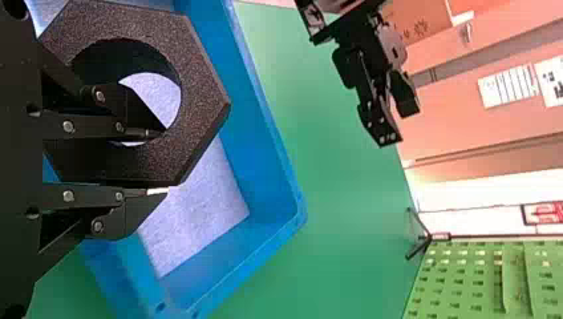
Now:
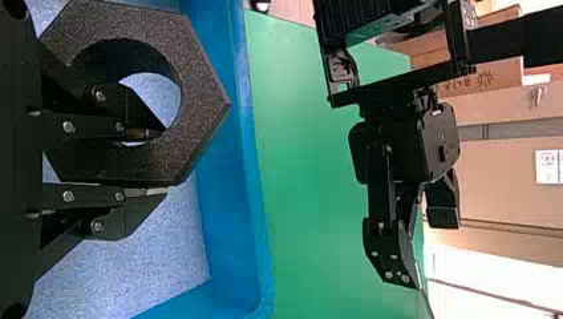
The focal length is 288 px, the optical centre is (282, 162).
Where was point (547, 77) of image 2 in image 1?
[472, 14]
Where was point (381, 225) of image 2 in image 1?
[369, 104]
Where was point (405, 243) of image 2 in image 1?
[386, 112]
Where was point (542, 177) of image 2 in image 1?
[488, 102]
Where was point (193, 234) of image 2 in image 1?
[228, 181]
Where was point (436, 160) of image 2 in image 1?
[392, 56]
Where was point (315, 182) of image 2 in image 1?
[305, 133]
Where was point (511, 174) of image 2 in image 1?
[464, 106]
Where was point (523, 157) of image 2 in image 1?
[469, 88]
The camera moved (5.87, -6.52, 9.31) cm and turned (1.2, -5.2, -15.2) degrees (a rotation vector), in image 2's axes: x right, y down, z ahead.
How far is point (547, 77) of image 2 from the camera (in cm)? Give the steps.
In image 1: (472, 14)
Lens distortion: small
Corrected for the turn = (472, 14) rotated by (-1.2, 5.2, 15.2) degrees = (544, 73)
Parallax in y = 73 − 77 = -4 px, too small to triangulate
Depth ≈ 188.5 cm
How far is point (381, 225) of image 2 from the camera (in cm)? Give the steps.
In image 1: (369, 104)
Lens distortion: small
Corrected for the turn = (369, 104) rotated by (-1.2, 5.2, 15.2) degrees = (410, 137)
Parallax in y = 137 − 225 = -88 px
Pixels from centre = 137 − 162 = -25 px
Depth = (focal length × move down − pixels from centre × move ahead) / parallax = (288 × (-6.52) − (-25) × 9.31) / (-88) = (-1877.76 − (-232.75)) / (-88) = -1645.01 / (-88) = 18.7 cm
